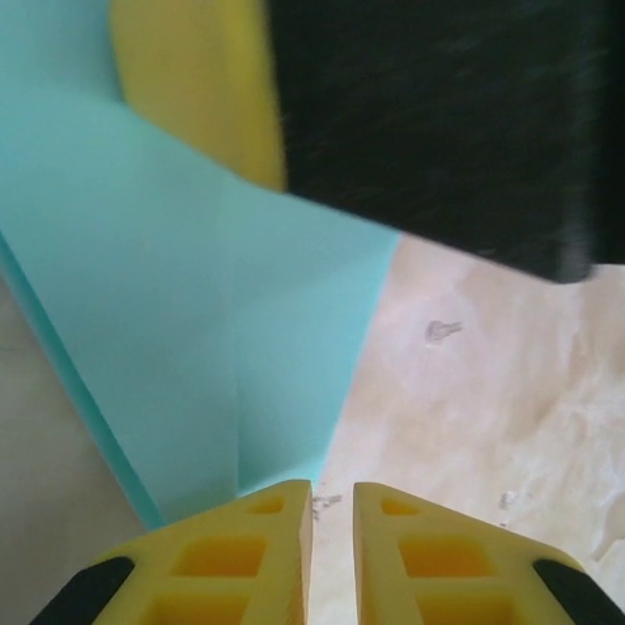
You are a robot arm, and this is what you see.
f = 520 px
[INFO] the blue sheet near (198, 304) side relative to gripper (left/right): left
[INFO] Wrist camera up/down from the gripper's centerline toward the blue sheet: up
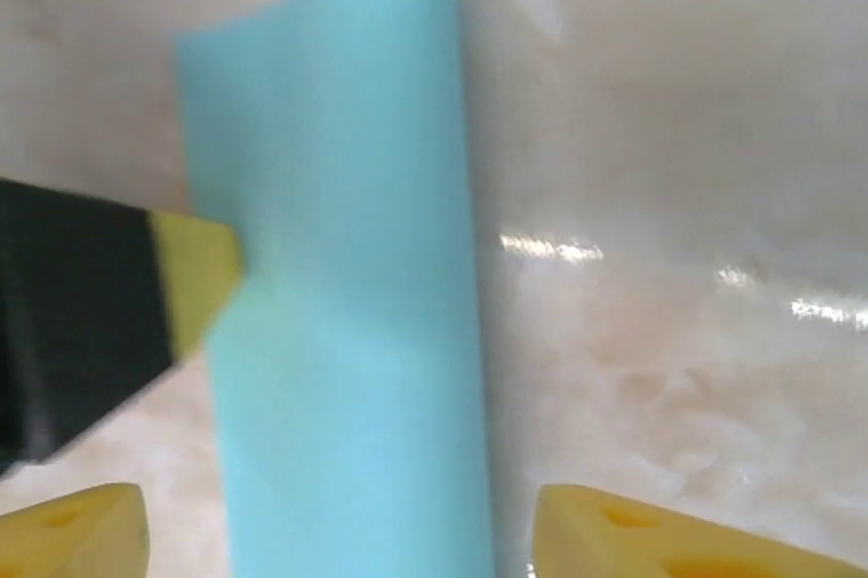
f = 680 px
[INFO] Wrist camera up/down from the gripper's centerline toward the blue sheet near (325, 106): up
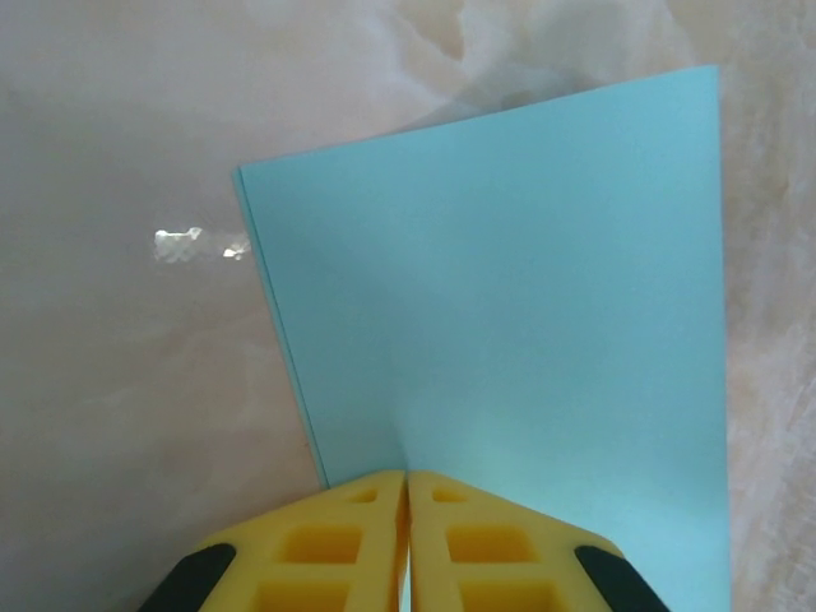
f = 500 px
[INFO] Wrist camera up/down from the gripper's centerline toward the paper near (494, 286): up
